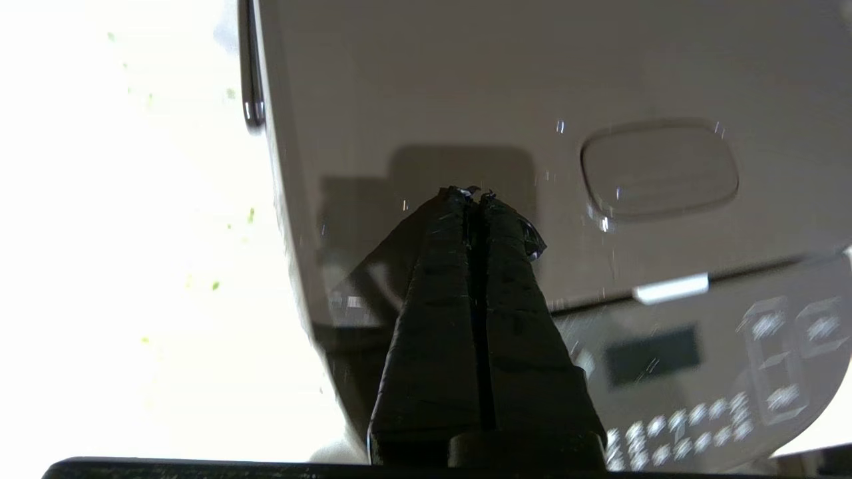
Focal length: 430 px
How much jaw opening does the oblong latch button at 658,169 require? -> roughly 0.037 m
